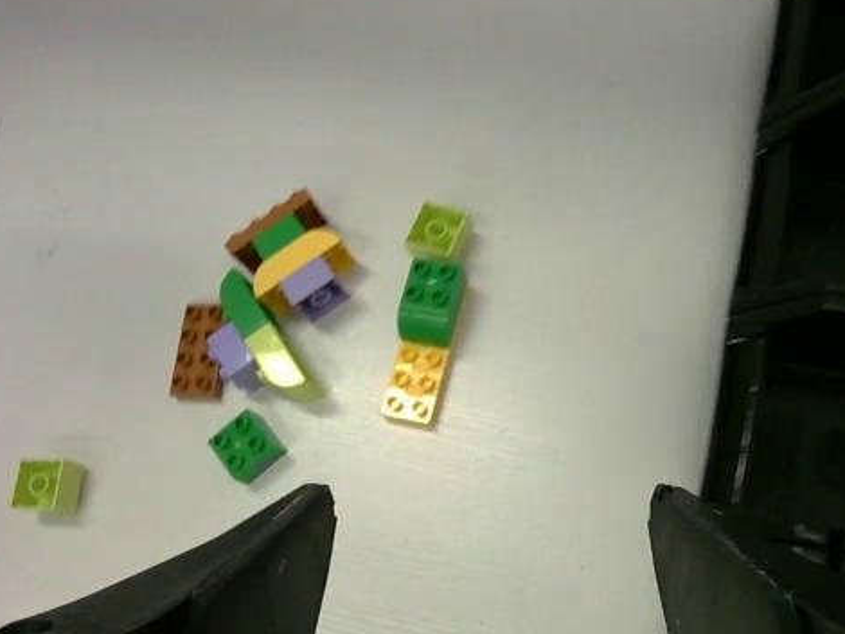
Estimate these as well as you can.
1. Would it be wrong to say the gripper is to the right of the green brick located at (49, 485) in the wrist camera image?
no
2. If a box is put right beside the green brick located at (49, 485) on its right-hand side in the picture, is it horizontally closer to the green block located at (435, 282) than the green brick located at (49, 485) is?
yes
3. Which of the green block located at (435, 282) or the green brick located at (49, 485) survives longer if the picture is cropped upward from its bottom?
the green block
